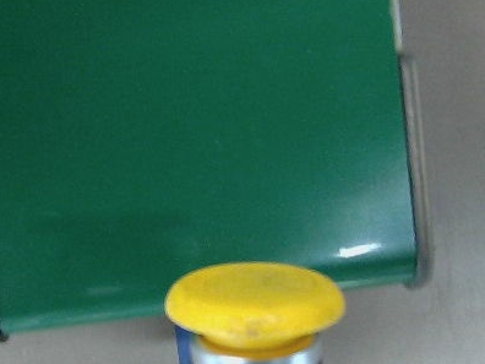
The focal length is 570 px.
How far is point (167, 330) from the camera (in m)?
0.270
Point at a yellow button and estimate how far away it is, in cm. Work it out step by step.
Pixel: (261, 308)
Endpoints: (165, 302), (341, 315)
Apparent size = sqrt((341 - 165)^2 + (315 - 302)^2) = 176 px
True size: about 4.2 cm
Distance from the camera = focal length * true size / apparent size = 570 * 4.2 / 176 = 13.6 cm
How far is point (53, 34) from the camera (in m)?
0.189
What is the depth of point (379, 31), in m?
0.194
